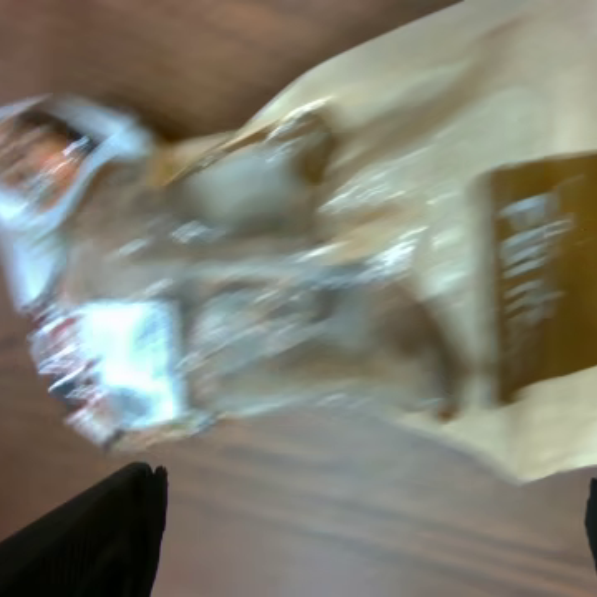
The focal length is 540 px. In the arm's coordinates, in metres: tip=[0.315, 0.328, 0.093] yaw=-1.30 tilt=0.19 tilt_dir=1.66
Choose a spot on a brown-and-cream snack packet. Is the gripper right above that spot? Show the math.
Brown-and-cream snack packet: pixel (504, 108)
Where the gripper would land: (427, 316)
Offset right in the picture ≈ 0.019 m
Offset up in the picture ≈ 0.059 m
Picture right, in the arm's axes = (cos(yaw), sin(yaw)) = (cos(-1.30), sin(-1.30)) = (0.267, -0.964)
Picture up, in the arm's axes = (-sin(yaw), cos(yaw)) = (0.964, 0.267)
Move = offset right × picture right + offset up × picture up = 0.019 × (0.267, -0.964) + 0.059 × (0.964, 0.267) = (0.062, -0.003) m
Goal = tip + move = (0.315, 0.328) + (0.062, -0.003) = (0.377, 0.325) m
Distance to move = √(0.062² + (-0.003)²) = 0.062 m
Lined up (within 0.02 m)? 0.062 ≥ 0.02, so no
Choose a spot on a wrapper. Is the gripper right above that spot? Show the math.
Wrapper: pixel (382, 254)
Where the gripper would land: (427, 316)
Offset right in the picture ≈ -0.014 m
Offset up in the picture ≈ 0.018 m
Picture right, in the arm's axes = (cos(yaw), sin(yaw)) = (cos(-1.30), sin(-1.30)) = (0.267, -0.964)
Picture up, in the arm's axes = (-sin(yaw), cos(yaw)) = (0.964, 0.267)
Move = offset right × picture right + offset up × picture up = -0.014 × (0.267, -0.964) + 0.018 × (0.964, 0.267) = (0.014, 0.018) m
Goal = tip + move = (0.315, 0.328) + (0.014, 0.018) = (0.329, 0.346) m
Distance to move = √(0.014² + 0.018²) = 0.023 m
Lined up (within 0.02 m)? 0.023 ≥ 0.02, so no
